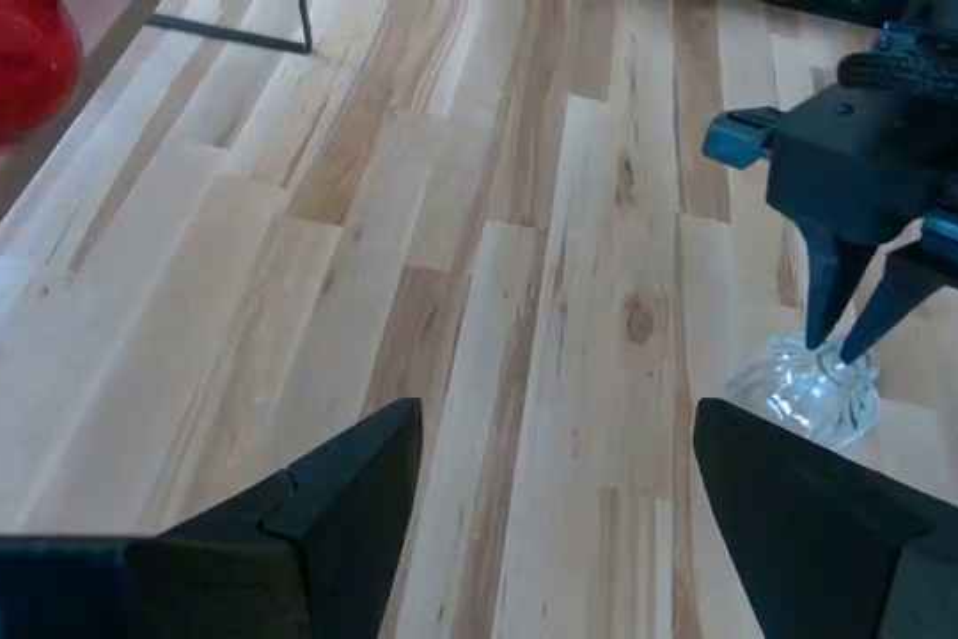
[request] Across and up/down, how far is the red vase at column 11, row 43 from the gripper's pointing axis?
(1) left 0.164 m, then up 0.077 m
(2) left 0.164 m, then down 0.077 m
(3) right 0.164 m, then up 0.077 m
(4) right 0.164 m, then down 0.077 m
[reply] 1
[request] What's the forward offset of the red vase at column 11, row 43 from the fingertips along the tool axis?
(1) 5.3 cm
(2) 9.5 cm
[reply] 2
